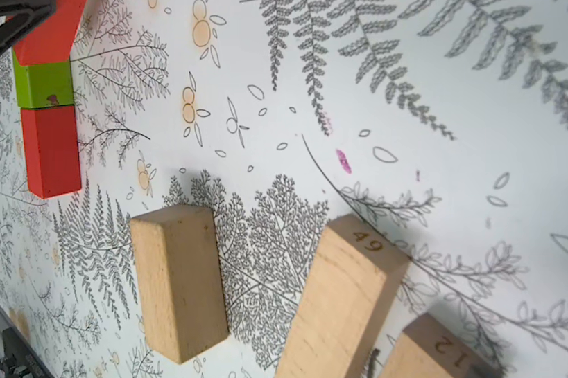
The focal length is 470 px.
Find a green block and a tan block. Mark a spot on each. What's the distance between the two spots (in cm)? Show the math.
Green block: pixel (45, 89), depth: about 31.4 cm
Tan block: pixel (359, 265), depth: about 14.3 cm
Offset in the image plane: about 17.4 cm
Depth offset = 31.4 - 14.3 = 17.1 cm
Straight-line distance = sqrt(offset in the image plane^2 + depth offset^2) = sqrt(17.4^2 + 17.1^2) = 24.4 cm
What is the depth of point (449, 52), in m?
0.13
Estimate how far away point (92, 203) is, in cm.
32.3
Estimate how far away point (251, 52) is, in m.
0.19
